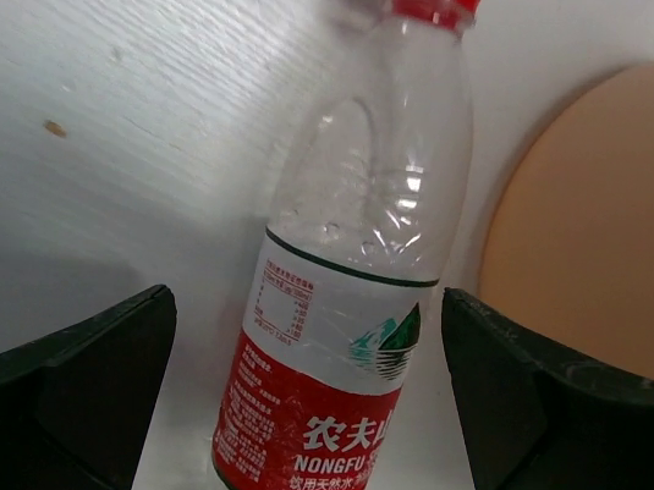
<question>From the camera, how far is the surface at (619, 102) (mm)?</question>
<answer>208</answer>
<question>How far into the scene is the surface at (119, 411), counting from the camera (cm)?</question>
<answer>10.9</answer>
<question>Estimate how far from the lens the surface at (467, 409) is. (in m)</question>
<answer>0.122</answer>
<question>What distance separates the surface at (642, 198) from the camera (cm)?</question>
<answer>17.1</answer>
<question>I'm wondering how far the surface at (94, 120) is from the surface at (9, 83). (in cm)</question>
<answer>2.4</answer>
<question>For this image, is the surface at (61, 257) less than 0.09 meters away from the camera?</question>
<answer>no</answer>
